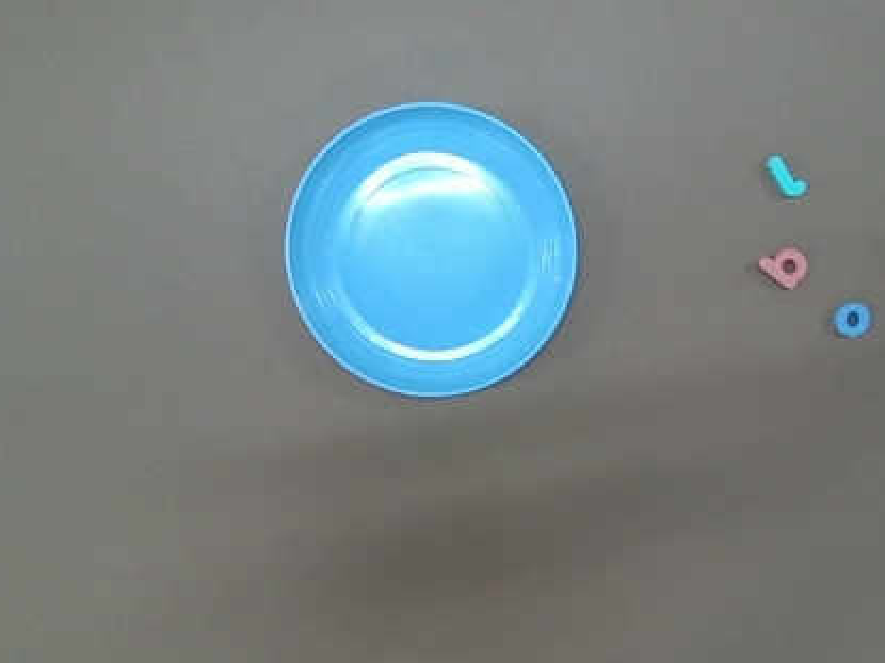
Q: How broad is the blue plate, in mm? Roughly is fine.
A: Looks like 198 mm.
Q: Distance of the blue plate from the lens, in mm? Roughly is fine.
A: Approximately 577 mm.
